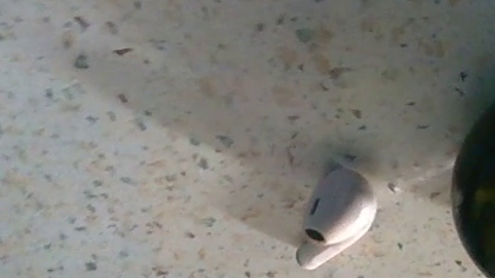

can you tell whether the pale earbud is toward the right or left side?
Right.
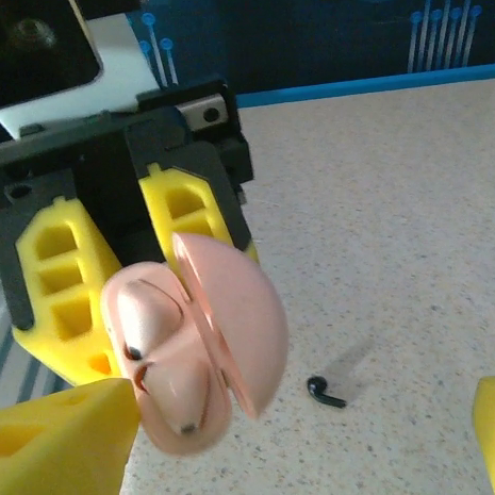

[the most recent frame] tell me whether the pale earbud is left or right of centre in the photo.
Left.
